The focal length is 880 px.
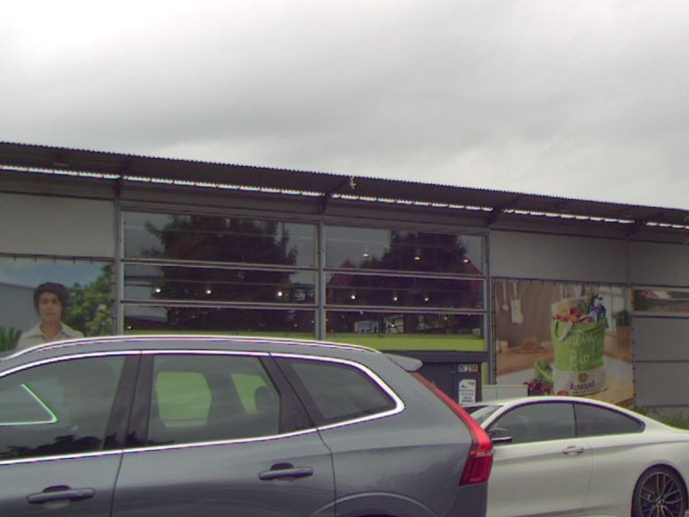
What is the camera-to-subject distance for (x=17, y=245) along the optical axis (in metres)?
15.2

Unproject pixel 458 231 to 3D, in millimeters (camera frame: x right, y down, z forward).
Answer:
(2765, -618, 21119)

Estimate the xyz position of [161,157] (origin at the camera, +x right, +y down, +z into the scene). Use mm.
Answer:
(-3147, -1675, 15865)

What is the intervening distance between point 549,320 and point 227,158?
7.95 meters

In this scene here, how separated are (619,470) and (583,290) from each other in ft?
38.1

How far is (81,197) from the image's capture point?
15655 mm

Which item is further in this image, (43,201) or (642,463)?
(43,201)

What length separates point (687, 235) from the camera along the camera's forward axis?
60.0 ft

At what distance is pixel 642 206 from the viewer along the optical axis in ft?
62.1

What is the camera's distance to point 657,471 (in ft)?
27.1

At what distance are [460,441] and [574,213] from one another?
15696 millimetres

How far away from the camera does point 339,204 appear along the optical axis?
685 inches

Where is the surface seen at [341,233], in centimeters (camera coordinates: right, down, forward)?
(-3, -48, 1835)

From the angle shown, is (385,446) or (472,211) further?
(472,211)

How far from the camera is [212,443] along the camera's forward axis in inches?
153

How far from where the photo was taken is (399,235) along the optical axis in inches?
843

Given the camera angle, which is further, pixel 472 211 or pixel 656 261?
pixel 656 261

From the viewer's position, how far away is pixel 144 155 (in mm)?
15904

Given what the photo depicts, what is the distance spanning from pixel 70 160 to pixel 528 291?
9.46m

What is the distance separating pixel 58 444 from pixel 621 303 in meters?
17.4

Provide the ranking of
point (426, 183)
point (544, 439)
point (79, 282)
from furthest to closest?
point (426, 183), point (79, 282), point (544, 439)

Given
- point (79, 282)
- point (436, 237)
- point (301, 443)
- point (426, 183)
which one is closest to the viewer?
point (301, 443)

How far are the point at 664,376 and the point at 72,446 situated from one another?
720 inches
